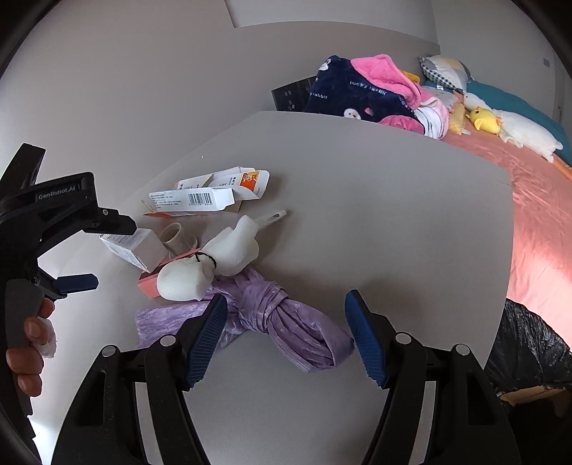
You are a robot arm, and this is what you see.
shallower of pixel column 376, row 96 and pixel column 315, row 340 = Pixel column 315, row 340.
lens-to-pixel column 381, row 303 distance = 4.8 inches.
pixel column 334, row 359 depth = 3.5 inches.
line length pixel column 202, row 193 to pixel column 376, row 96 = 16.4 inches.
